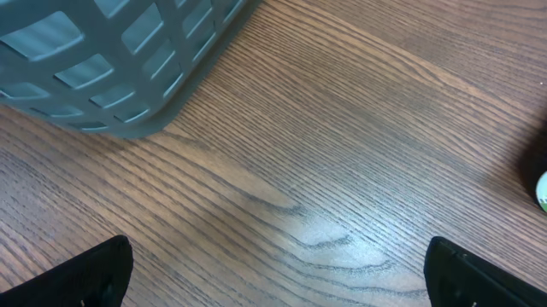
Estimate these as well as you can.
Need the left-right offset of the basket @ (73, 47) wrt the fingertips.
7.3 cm to the left
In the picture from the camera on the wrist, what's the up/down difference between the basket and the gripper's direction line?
6.3 cm up
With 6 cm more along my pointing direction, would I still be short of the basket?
no
